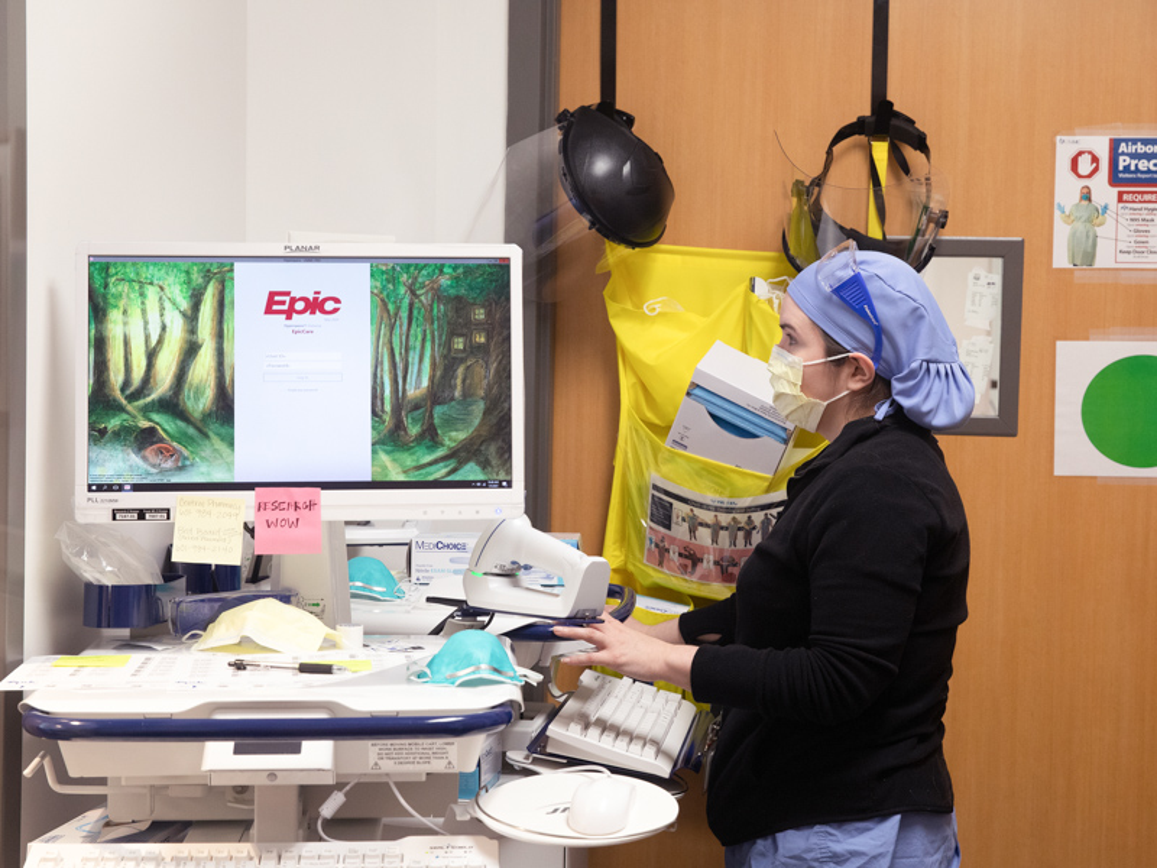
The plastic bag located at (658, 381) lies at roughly 2.4 m from the camera.
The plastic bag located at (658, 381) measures 0.4 m across.
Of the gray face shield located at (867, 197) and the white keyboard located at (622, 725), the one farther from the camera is the gray face shield.
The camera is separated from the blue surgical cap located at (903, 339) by 1.7 m.
